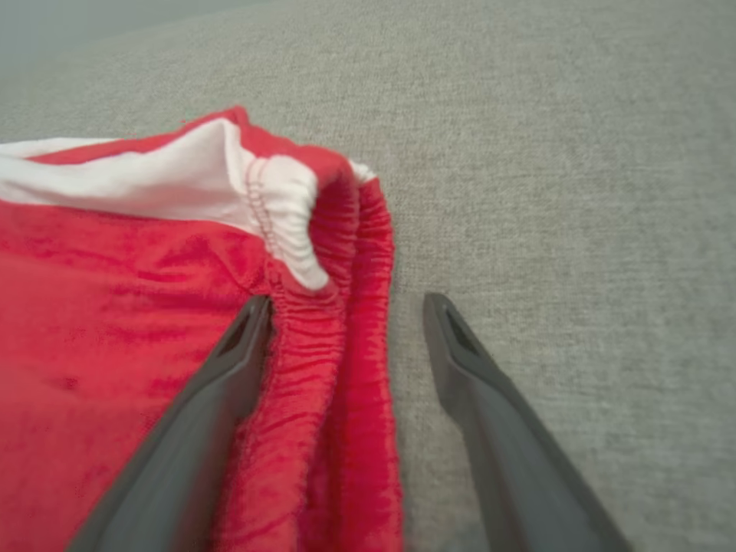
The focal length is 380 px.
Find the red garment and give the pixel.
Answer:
(34, 321)

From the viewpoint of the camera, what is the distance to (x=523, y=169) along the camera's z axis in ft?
0.388

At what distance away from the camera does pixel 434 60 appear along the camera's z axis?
0.157 meters

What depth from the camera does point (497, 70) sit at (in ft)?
0.479

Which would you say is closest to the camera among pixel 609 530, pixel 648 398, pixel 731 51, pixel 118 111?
pixel 609 530

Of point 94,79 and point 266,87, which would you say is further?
point 94,79

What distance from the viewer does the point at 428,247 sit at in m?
0.109

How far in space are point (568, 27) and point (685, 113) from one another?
2.50 inches

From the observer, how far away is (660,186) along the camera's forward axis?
108 millimetres

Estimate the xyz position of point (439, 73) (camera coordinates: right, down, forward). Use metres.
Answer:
(0.028, -0.080, 0.151)

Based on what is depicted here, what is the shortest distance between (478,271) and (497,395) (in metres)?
0.037

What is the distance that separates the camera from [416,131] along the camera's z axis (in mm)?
134

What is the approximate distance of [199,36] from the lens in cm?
21.9

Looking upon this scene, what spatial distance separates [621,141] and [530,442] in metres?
0.099

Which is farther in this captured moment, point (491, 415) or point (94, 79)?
point (94, 79)

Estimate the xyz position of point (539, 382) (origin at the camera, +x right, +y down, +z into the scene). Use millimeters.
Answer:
(38, 24, 88)

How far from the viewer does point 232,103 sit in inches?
6.62

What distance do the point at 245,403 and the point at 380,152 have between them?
0.306ft
